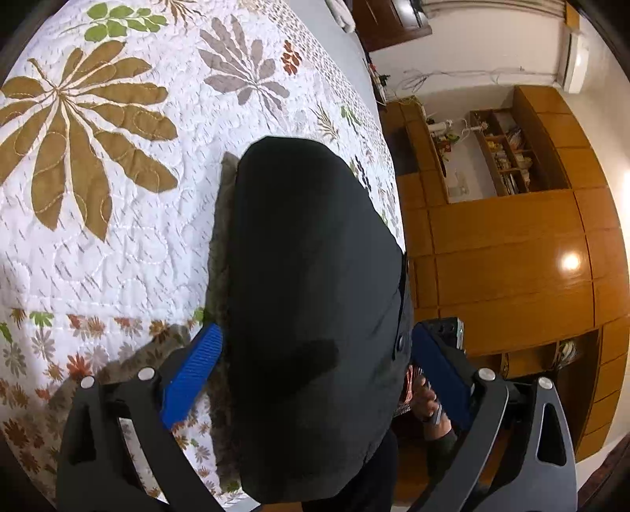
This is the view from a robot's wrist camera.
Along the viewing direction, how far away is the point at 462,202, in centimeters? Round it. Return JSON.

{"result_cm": 162}

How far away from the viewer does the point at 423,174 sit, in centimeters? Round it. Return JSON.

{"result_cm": 179}

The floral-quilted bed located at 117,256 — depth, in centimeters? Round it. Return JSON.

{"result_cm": 9}

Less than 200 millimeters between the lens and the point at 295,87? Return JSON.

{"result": false}

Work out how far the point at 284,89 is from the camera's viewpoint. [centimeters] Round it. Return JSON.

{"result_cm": 27}

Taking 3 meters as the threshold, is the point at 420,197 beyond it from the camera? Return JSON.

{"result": false}

